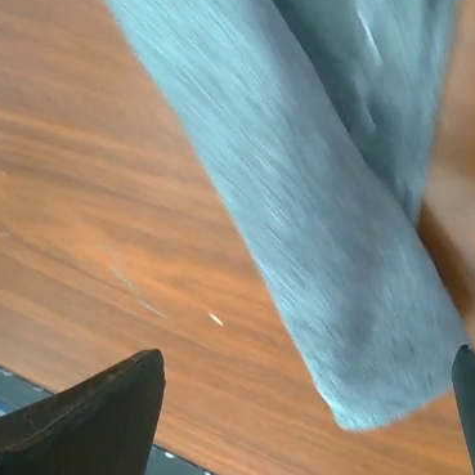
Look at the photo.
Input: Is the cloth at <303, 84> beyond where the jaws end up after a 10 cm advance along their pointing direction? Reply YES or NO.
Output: NO
